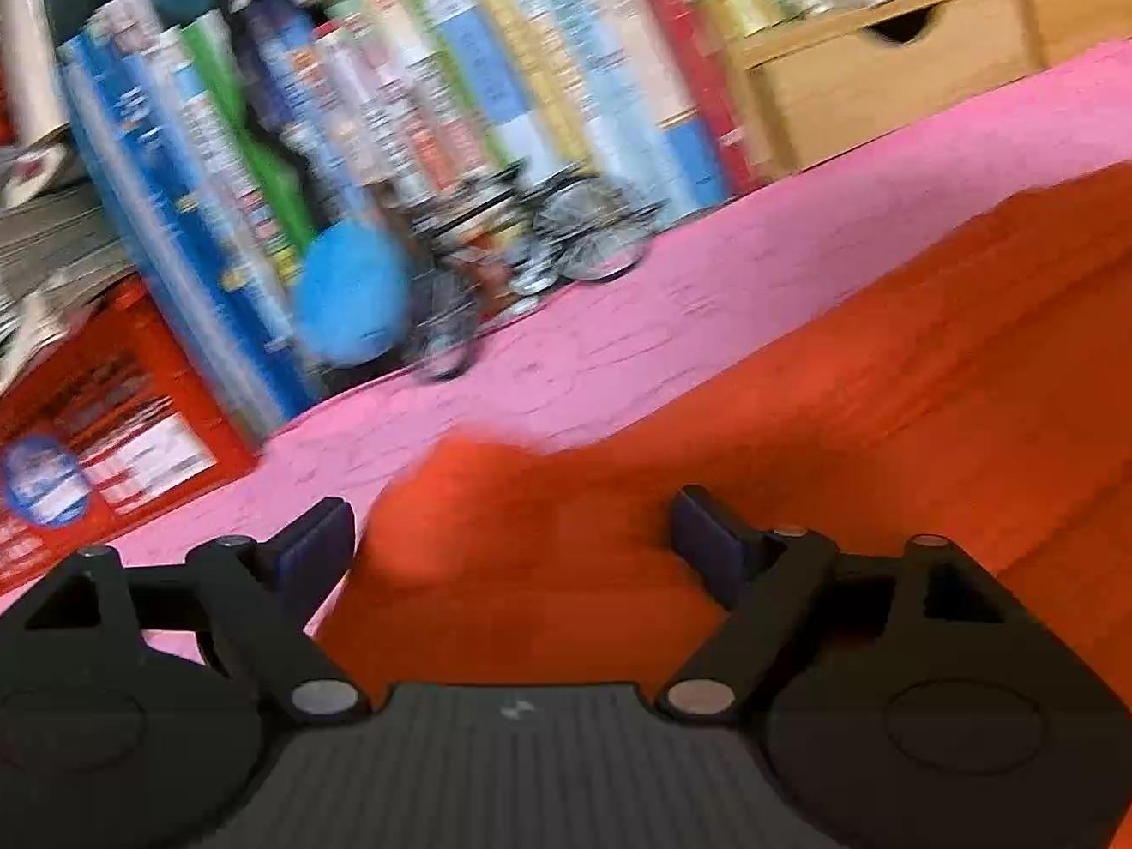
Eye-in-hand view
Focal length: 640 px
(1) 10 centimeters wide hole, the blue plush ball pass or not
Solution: Yep
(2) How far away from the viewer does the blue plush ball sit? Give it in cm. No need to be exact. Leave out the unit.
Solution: 32
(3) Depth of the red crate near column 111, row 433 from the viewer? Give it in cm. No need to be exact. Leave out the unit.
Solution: 35
